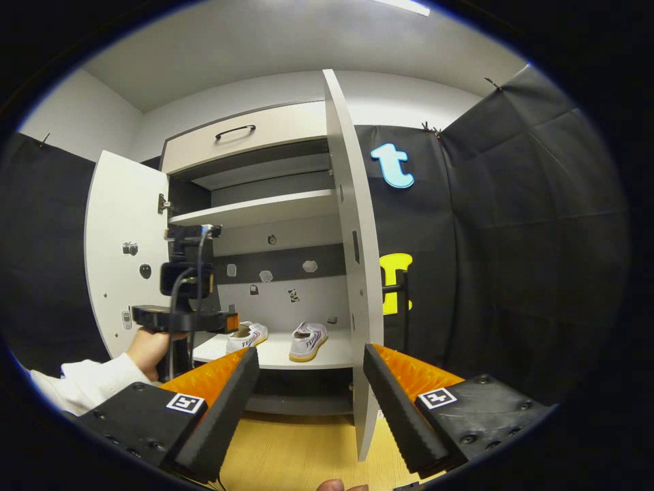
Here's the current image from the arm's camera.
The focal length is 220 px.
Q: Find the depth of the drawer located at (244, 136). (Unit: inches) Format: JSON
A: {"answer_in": 19.0}
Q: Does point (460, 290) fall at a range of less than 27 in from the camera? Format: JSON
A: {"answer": false}
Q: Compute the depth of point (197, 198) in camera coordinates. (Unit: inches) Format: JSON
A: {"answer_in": 25.6}
